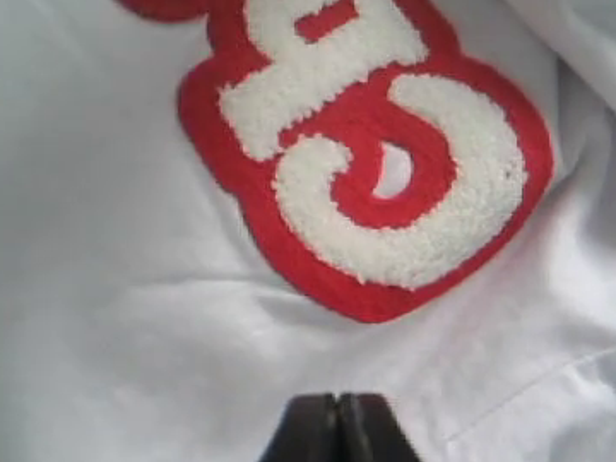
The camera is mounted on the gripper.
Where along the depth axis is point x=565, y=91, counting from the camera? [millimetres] Approximately 226 mm
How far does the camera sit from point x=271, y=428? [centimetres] Approximately 20.0 cm
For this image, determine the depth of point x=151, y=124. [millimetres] Approximately 205 mm
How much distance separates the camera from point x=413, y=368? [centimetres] Approximately 20.5 cm
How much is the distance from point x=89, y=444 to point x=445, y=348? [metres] Approximately 0.087 m
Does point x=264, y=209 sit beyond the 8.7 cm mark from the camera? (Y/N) Y
